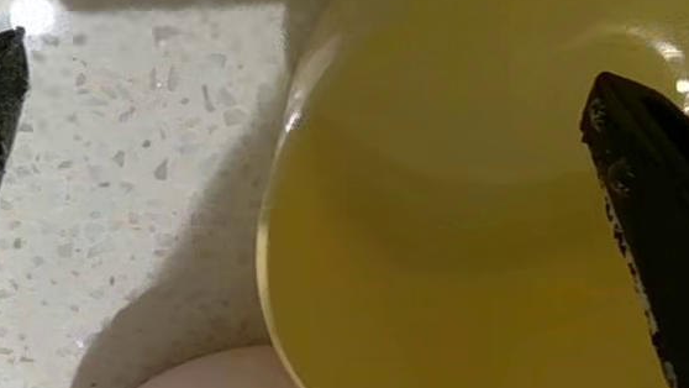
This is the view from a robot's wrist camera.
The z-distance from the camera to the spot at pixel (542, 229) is 18.9 cm.
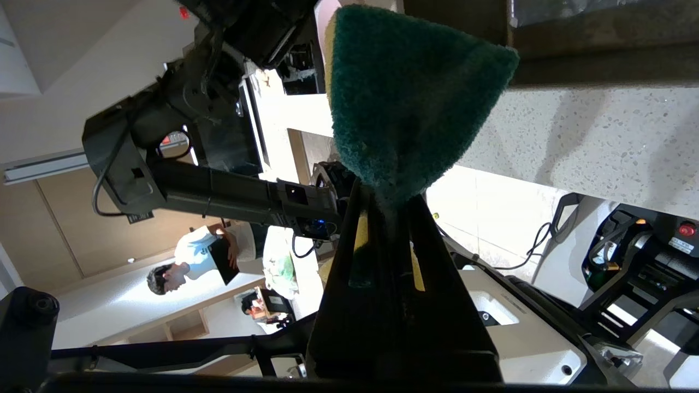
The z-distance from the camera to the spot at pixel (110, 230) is 297.3 cm.
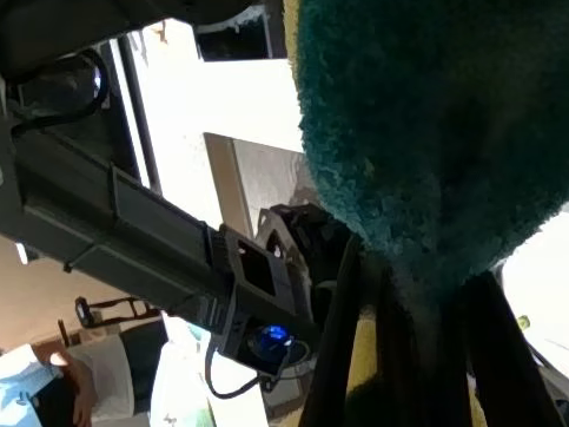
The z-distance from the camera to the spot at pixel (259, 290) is 59.5 cm.
